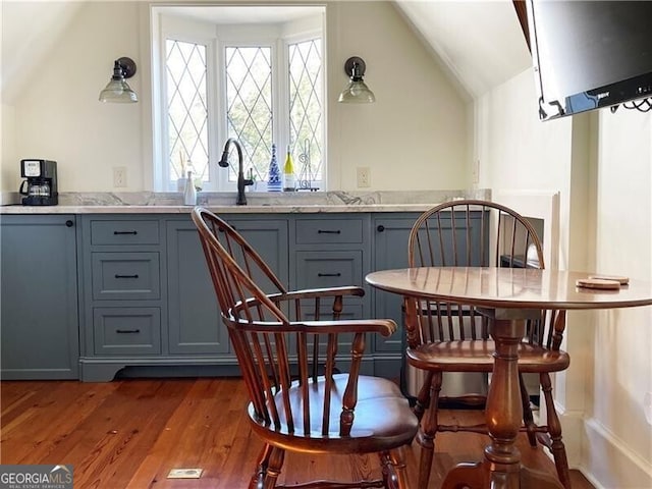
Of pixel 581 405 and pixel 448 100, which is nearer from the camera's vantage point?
pixel 581 405

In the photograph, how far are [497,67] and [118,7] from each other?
7.22 ft

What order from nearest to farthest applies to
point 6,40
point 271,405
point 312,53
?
point 271,405
point 6,40
point 312,53

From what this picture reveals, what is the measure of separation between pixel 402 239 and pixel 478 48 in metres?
1.00

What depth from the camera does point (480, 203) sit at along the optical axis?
221 cm

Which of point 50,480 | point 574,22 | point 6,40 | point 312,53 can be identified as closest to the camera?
point 574,22

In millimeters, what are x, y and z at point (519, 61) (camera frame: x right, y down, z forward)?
(821, -778, 2508)

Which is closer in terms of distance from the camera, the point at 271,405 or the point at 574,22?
the point at 271,405

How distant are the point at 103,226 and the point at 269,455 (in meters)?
1.91

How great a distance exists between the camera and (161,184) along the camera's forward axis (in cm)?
361

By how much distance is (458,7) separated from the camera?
8.67ft

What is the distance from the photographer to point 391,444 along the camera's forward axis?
4.32 feet

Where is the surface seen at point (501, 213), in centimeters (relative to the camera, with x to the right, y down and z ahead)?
(79, -14, 266)

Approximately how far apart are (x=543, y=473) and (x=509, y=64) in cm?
173

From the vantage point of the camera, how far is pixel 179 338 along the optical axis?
3086 mm

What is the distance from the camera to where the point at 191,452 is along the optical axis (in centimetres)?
222

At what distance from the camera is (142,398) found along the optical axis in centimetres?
284

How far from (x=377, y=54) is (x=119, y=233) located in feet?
5.87

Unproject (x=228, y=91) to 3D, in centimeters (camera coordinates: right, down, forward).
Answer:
(-62, -97, 373)

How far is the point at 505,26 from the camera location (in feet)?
7.84

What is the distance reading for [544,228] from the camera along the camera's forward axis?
232 cm

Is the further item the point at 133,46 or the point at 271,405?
the point at 133,46

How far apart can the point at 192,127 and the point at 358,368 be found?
2.82m
